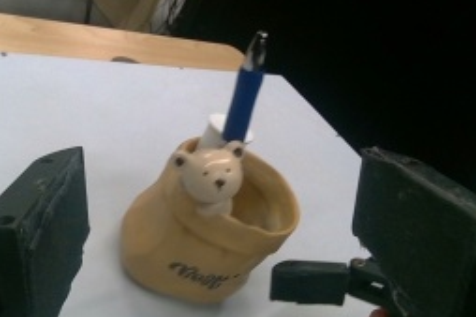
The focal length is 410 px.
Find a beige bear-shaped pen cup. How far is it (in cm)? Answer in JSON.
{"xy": [201, 233], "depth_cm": 20.5}
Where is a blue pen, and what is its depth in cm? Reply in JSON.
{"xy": [250, 74], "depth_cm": 17.8}
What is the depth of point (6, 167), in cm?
26.0
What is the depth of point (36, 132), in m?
0.294
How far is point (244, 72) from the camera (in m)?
0.179
